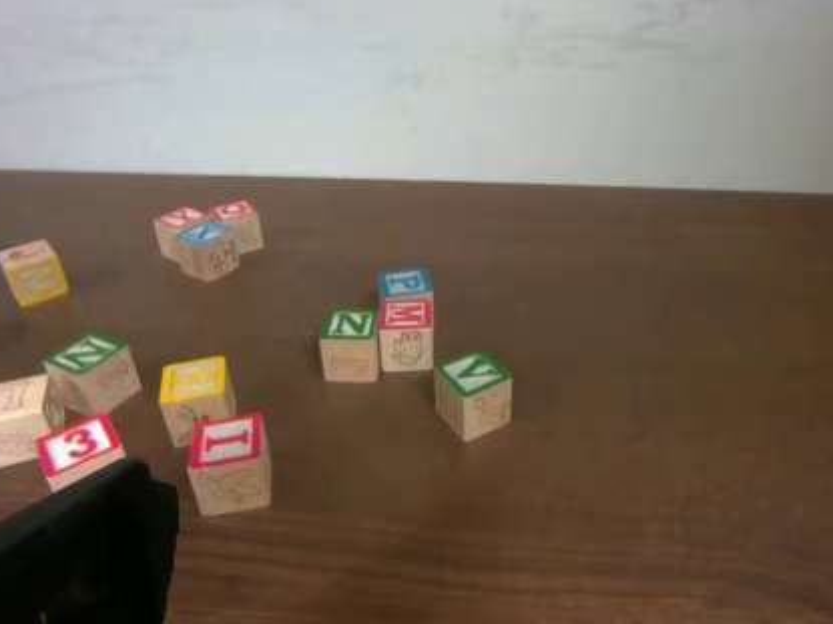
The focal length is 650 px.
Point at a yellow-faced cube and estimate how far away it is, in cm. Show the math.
Pixel: (29, 261)
Endpoints: (24, 245), (43, 301)
Size in the image = √((43 - 24)² + (301 - 245)²) = 59 px
True size ≈ 3.9 cm
Distance from the camera = focal length · true size / size in the image = 650 · 3.9 / 59 = 43.0 cm
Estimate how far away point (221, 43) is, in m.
0.570
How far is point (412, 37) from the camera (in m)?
0.560
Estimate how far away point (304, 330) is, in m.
0.416
